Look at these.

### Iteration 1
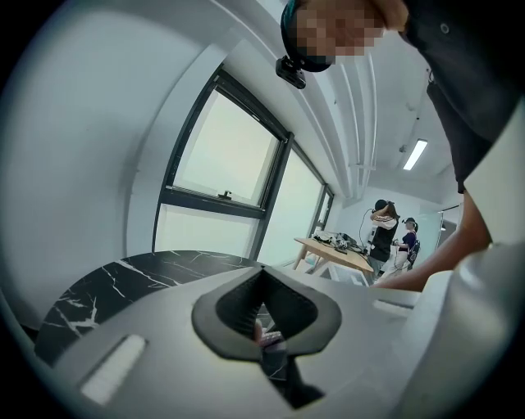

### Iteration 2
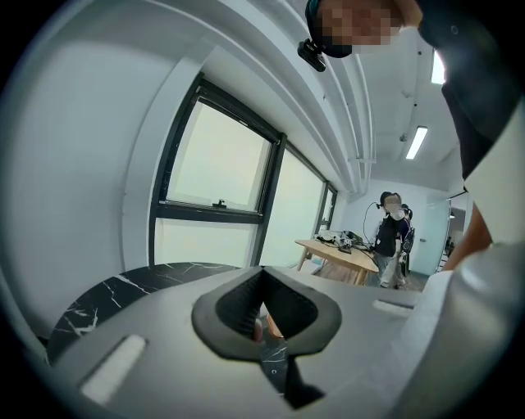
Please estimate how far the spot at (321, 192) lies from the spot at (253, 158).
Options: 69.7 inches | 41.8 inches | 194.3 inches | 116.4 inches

69.7 inches

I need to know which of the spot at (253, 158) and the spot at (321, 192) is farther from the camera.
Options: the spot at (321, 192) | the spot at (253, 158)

the spot at (321, 192)

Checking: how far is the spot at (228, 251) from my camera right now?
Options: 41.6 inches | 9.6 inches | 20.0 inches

41.6 inches

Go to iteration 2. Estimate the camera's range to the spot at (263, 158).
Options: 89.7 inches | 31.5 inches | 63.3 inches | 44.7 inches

44.7 inches

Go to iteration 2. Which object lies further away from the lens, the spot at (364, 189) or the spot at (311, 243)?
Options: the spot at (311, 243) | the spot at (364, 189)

the spot at (364, 189)

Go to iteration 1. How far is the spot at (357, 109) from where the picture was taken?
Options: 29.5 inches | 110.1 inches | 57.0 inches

29.5 inches

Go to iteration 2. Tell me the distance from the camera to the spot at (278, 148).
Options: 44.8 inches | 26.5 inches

44.8 inches

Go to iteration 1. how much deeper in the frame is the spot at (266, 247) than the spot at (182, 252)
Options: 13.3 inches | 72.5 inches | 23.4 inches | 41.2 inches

41.2 inches

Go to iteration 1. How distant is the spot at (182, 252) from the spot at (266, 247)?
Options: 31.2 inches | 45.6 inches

45.6 inches

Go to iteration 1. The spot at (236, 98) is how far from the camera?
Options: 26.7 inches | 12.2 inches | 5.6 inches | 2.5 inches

26.7 inches

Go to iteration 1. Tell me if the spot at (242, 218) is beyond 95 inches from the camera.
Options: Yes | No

No

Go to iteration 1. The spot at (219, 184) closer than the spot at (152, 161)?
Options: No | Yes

No

